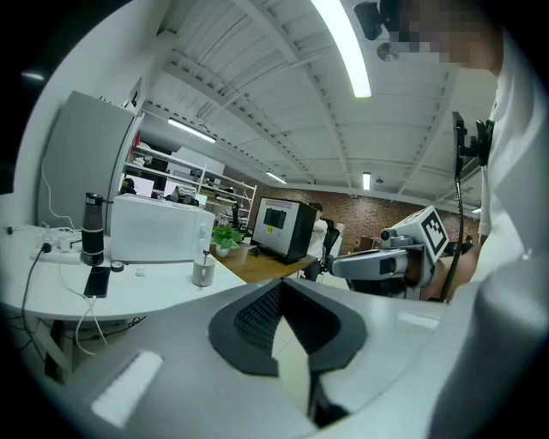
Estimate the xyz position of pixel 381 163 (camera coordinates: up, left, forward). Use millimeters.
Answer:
(1399, -2641, 2616)

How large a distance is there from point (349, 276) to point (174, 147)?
17.087 ft

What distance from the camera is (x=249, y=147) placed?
367.8cm

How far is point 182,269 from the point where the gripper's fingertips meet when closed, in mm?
587

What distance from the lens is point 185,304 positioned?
0.058m

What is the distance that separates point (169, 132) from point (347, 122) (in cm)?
428.6

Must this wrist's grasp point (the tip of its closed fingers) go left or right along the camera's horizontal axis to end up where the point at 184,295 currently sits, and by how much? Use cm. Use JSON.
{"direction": "left", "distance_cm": 31.6}

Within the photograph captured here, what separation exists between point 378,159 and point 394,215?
2.318 metres

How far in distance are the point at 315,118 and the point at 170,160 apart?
138.30 inches

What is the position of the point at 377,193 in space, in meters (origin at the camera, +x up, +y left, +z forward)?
(0.885, -3.549, 3.851)

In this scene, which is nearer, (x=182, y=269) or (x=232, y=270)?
(x=182, y=269)

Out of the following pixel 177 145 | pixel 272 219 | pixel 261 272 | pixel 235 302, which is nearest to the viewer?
pixel 235 302

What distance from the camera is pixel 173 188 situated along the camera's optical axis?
2265mm

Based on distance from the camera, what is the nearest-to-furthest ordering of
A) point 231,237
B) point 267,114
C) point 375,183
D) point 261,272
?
point 261,272 → point 231,237 → point 267,114 → point 375,183

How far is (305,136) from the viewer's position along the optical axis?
264.6 cm

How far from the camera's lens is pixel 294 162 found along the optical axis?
12.764 ft

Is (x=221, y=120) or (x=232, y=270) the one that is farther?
(x=221, y=120)

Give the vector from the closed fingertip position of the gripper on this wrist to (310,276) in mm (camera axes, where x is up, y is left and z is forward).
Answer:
(-636, -384, 1324)

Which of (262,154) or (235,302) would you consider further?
(262,154)

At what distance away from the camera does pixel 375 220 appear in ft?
12.868

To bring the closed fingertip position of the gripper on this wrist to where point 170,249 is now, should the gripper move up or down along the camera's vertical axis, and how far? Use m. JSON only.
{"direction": "down", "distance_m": 0.088}

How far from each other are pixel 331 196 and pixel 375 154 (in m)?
2.435

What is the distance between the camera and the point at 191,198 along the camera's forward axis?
1.733 meters

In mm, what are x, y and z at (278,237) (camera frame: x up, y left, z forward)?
(-147, -11, 1011)

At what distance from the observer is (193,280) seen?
422 millimetres

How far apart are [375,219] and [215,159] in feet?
19.317

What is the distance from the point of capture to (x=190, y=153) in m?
3.728
